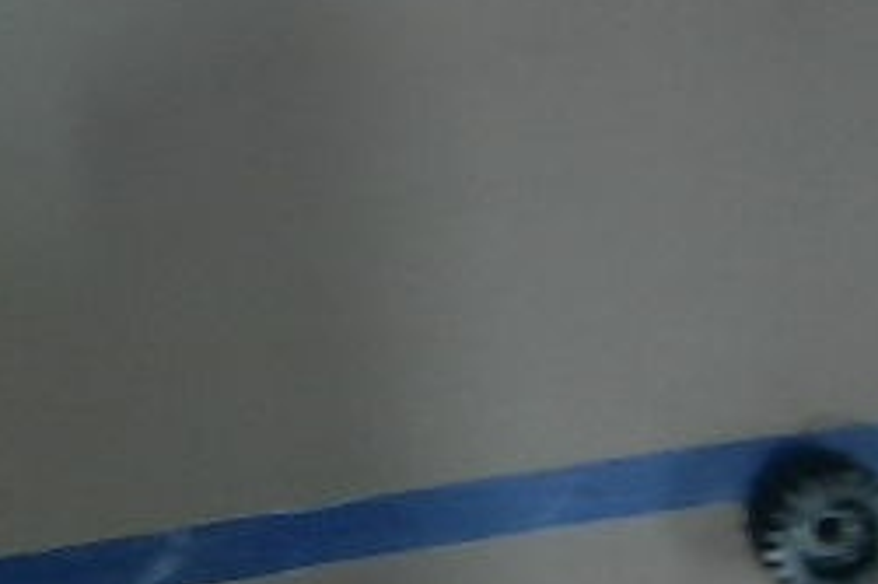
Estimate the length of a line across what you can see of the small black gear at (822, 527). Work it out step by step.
Real size ≈ 2.3 cm
Edges: (773, 577), (874, 475)
Apparent size = √((874 − 773)² + (577 − 475)²) = 144 px
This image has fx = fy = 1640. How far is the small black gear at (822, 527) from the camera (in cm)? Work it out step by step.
Depth = focal length × real size ÷ apparent size = 1640 × 2.3 ÷ 144 = 26.2 cm
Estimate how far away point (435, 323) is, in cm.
25.2
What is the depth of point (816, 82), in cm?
24.5
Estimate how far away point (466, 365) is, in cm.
25.3
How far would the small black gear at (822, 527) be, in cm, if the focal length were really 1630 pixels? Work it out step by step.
Depth = focal length × real size ÷ apparent size = 1630 × 2.3 ÷ 144 = 26.0 cm
